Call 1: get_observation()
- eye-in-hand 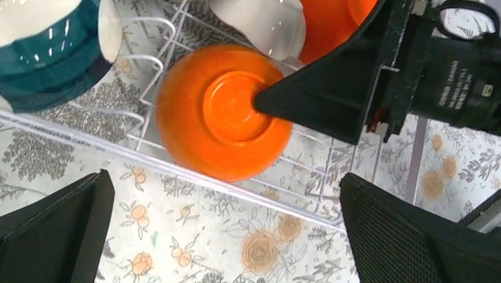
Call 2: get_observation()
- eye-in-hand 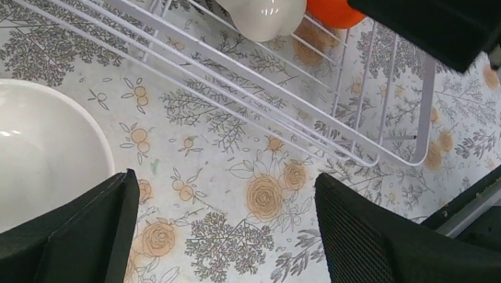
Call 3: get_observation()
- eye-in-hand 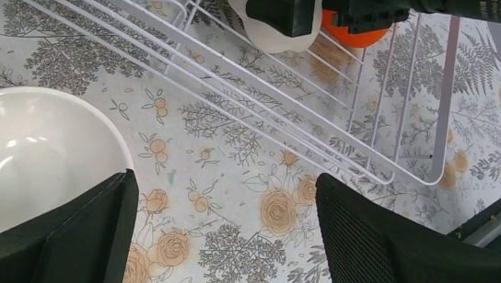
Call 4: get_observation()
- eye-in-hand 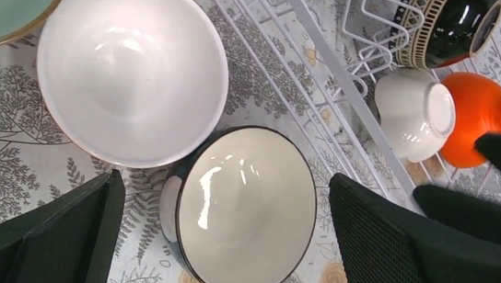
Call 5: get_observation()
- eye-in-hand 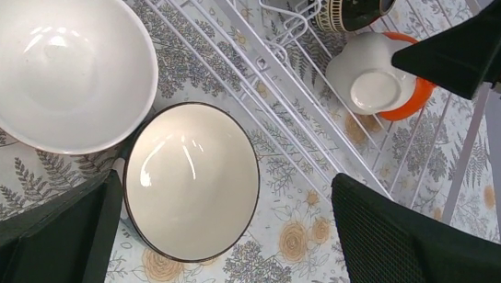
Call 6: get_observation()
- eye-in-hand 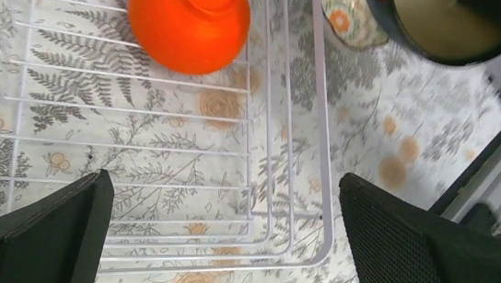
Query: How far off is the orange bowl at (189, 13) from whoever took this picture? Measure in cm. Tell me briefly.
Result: About 30.7 centimetres from the camera.
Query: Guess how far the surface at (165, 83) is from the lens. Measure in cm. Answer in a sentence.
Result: Its depth is about 36.7 centimetres.
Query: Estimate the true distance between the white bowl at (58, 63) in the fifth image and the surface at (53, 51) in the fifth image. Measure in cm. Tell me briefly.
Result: Roughly 1.0 centimetres in a straight line.
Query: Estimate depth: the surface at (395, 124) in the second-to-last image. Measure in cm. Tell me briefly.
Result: 55.5 centimetres, roughly.
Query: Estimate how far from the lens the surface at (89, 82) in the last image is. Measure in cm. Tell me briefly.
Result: 33.7 centimetres or so.
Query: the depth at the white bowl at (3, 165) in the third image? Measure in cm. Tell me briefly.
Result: 26.0 centimetres from the camera.
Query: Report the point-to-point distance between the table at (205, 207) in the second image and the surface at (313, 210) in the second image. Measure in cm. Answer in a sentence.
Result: I get 11.7 centimetres.
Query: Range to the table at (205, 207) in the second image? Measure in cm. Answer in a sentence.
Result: The depth is 33.4 centimetres.
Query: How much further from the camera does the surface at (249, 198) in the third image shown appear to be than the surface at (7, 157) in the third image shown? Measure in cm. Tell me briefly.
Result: by 9.6 centimetres
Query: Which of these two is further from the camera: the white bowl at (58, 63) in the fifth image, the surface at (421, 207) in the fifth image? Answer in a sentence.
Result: The surface at (421, 207) in the fifth image is further.
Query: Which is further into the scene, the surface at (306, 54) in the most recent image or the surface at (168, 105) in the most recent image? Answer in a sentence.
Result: I think the surface at (306, 54) in the most recent image.
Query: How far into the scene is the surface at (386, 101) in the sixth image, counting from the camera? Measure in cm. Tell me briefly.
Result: Roughly 48.0 centimetres.
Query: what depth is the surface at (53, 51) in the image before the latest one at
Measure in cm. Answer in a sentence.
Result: It's about 27.6 centimetres away.
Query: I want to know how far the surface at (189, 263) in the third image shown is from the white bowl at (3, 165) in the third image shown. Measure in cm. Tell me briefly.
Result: Straight line: 15.5 centimetres.
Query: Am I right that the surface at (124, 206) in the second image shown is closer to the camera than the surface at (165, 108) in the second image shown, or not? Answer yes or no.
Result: Yes.
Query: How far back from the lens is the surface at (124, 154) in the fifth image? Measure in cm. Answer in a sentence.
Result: The depth is 26.0 centimetres.
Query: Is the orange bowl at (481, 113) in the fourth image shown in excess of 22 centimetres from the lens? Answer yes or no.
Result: Yes.
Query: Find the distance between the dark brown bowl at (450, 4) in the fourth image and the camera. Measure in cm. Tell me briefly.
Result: Somewhere near 33.0 centimetres.
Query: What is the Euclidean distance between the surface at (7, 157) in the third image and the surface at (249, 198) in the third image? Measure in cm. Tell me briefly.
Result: approx 19.5 centimetres
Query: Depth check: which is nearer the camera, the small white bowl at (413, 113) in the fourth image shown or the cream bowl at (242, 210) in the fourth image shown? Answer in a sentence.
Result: The cream bowl is nearer the lens.
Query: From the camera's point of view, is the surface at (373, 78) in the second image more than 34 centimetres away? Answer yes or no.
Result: Yes.
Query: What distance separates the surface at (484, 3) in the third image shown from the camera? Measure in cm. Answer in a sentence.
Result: That's 21.4 centimetres.
